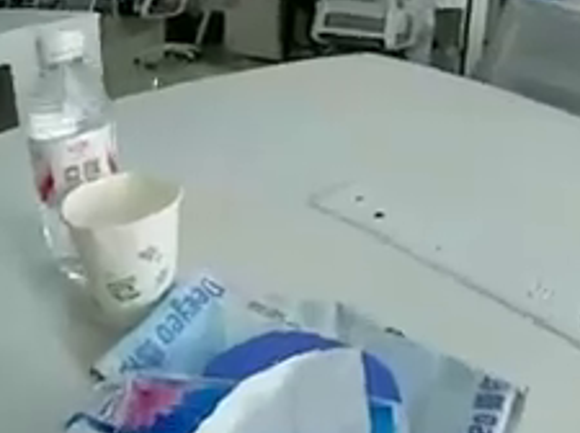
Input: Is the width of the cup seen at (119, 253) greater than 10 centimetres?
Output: no
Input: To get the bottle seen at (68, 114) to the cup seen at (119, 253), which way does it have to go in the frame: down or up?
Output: down
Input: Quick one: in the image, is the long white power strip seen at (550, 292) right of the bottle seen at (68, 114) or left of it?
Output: right
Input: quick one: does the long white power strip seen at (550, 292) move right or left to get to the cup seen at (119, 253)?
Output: left
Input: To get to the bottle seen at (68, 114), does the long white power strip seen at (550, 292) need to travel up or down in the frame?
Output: up
